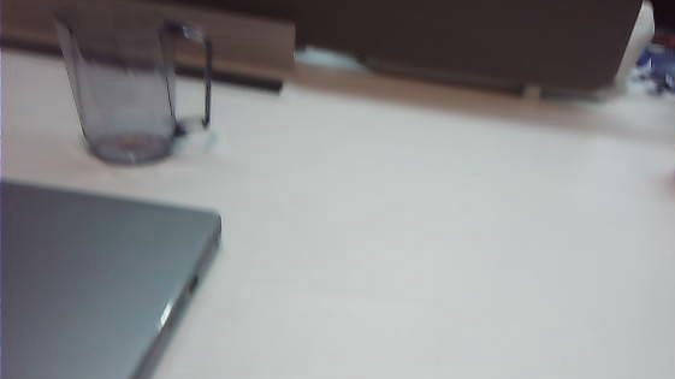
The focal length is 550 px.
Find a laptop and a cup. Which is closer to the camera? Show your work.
Laptop: at (102, 271), depth ≈ 30.4 cm
Cup: at (118, 49), depth ≈ 39.4 cm
Depths: 30.4 < 39.4
Closer: laptop
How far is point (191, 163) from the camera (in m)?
0.467
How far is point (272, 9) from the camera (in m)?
0.696
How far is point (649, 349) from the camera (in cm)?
35.1
